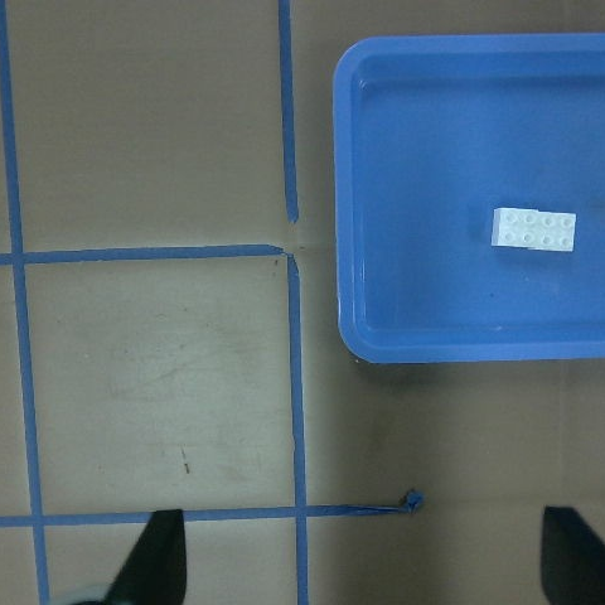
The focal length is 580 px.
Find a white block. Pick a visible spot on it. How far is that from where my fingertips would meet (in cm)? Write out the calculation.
Where the fingertips would meet: at (366, 514), depth ≈ 16.0 cm
White block: at (521, 227), depth ≈ 49.2 cm
Ahead = object depth - fingertip depth = 49.2 - 16.0 = 33.2 cm
Right of the fingertips ≈ 15.6 cm
Down from the fingertips ≈ -12.3 cm
Straight-line distance = sqrt(ahead^2 + right^2 + down^2) = sqrt(33.2^2 + 15.6^2 + (-12.3)^2) = 38.7 cm
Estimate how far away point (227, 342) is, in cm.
51.8
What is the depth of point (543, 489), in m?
0.533
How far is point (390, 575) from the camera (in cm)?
53.8
